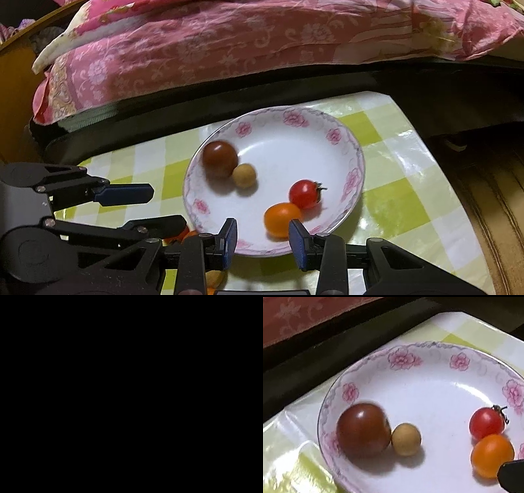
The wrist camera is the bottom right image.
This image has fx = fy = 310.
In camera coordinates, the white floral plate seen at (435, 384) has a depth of 11.7 inches.
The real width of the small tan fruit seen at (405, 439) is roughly 0.9 inches.
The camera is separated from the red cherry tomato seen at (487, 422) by 9.4 inches.
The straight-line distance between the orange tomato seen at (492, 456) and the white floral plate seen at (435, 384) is 4.2 inches.
